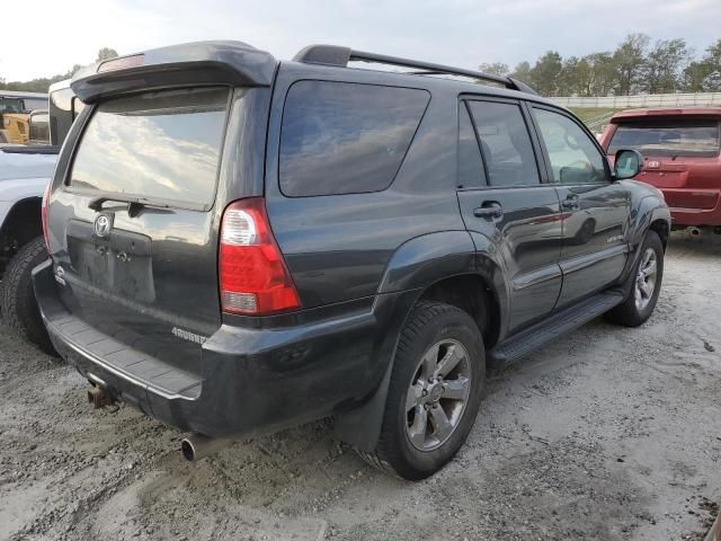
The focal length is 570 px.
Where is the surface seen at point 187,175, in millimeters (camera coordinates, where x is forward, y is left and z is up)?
(2148, 647, 356)

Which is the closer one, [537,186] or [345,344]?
[345,344]

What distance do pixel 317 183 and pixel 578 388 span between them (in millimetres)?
2453

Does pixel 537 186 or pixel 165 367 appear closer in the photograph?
pixel 165 367

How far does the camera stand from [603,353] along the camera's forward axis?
13.9 ft

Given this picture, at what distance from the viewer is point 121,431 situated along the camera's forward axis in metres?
3.06

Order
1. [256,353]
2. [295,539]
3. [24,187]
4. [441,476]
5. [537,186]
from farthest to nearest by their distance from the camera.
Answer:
[24,187] → [537,186] → [441,476] → [295,539] → [256,353]

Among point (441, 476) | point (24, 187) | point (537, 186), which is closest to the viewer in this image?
point (441, 476)

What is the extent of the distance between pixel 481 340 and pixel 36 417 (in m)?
2.50

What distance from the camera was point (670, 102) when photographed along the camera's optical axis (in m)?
44.4

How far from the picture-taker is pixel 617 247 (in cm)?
419

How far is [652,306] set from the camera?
16.2ft

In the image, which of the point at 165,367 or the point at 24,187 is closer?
the point at 165,367

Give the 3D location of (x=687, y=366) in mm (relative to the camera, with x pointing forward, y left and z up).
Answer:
(4012, -2287, -673)

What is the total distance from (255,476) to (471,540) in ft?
3.36

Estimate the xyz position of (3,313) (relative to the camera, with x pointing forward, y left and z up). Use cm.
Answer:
(377, 234, -29)

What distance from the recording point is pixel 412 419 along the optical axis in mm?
2623

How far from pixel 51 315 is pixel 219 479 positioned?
1158 millimetres

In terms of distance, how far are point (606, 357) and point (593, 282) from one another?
0.62m

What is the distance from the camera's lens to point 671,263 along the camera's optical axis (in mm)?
7168

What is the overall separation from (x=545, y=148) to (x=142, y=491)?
287cm

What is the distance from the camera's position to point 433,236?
2.46 meters

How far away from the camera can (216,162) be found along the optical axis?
2.04 m
